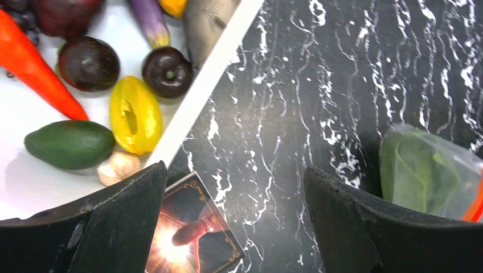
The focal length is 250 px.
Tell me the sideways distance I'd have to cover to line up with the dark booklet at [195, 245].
Probably 5.5 cm left.

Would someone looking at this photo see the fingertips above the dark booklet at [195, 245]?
Yes.

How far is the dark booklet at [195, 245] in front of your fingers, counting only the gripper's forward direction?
About 2.2 cm, forward only.

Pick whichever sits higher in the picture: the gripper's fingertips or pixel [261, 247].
In the picture, the gripper's fingertips appear higher than pixel [261, 247].

